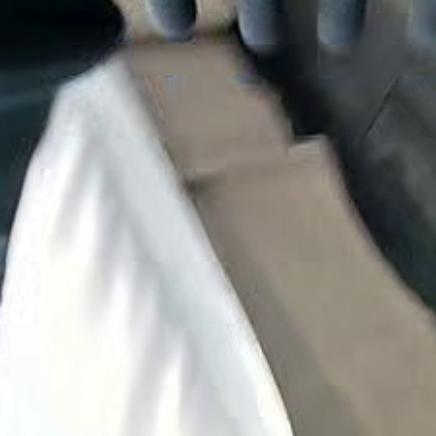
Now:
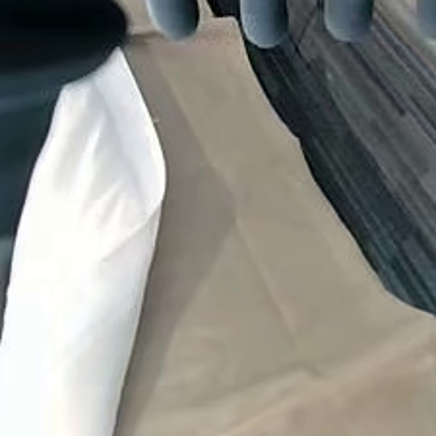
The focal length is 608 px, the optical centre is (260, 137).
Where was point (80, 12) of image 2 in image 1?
on the gripper
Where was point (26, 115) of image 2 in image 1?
on the gripper
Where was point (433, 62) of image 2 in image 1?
out of view
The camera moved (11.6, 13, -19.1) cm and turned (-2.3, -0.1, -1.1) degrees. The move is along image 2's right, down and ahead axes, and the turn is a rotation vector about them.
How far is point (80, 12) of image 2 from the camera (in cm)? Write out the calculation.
In image 1: it moves with the camera, so can't triangulate
Depth ~ 6.6 cm
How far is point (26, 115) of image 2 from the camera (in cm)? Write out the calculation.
In image 1: it moves with the camera, so can't triangulate
Depth ~ 7.0 cm
